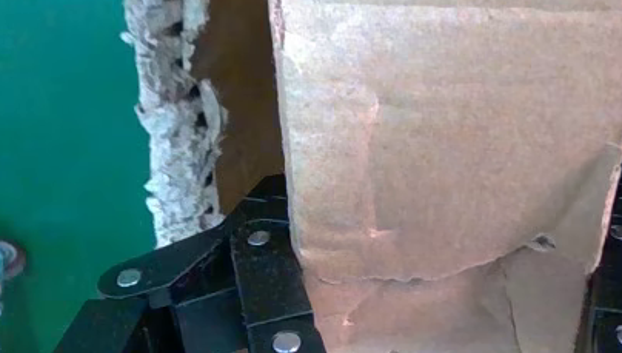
How far is the spot at pixel x=163, y=20 from where the picture was taken in inches? Roughly is fine.
~5 inches
Point to the ragged wall.
x=168, y=65
